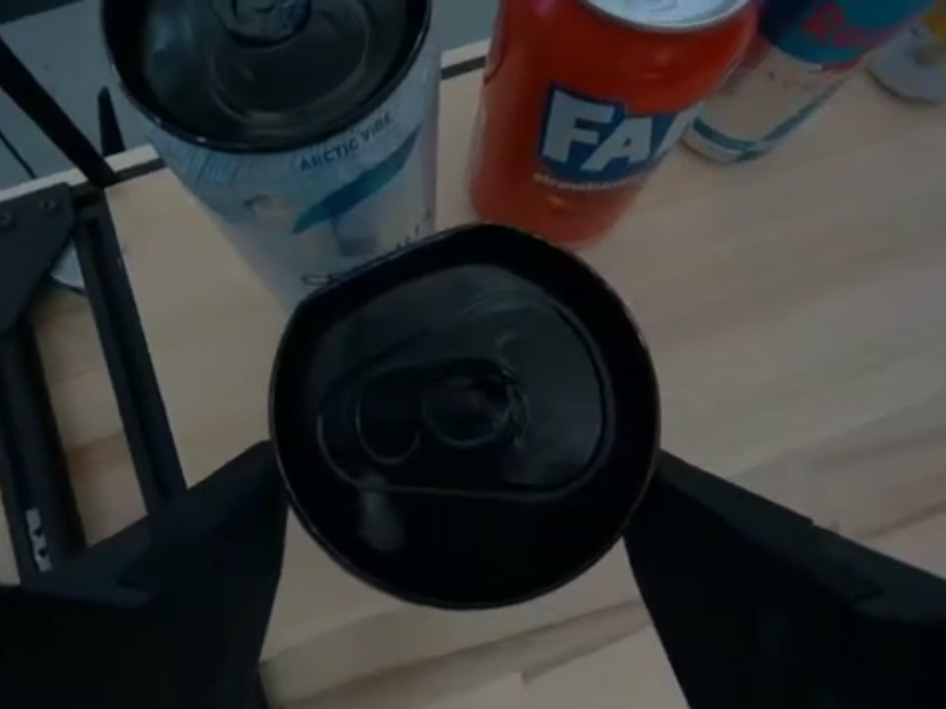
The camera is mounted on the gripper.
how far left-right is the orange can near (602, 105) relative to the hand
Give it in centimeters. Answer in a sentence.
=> To line the gripper up with the orange can near (602, 105), it needs to move 3.8 centimeters to the right.
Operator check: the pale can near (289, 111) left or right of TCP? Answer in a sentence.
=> Horizontally, the pale can near (289, 111) is offset from the gripper to the left.
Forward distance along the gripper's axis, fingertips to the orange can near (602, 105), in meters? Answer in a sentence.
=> In the pointing direction, the distance still to close between the jaws and the orange can near (602, 105) is 0.080 meters.
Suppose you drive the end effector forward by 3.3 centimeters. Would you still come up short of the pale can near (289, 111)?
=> No.
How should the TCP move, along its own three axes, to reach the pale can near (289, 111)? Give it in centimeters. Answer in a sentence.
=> Measured from the fingertips in the gripper's own frame, the pale can near (289, 111) lies 2.9 centimeters to the left, 5.8 centimeters up and 1.5 centimeters forward.
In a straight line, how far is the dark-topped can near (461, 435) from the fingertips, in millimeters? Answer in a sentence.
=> The gap from the gripper tips to the dark-topped can near (461, 435) is around 19 millimeters.
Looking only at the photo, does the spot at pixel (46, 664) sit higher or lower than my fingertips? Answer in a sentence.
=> The spot at pixel (46, 664) is lower in the photo.
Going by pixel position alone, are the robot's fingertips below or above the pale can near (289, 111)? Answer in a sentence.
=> The robot's fingertips appear below the pale can near (289, 111) in the image.
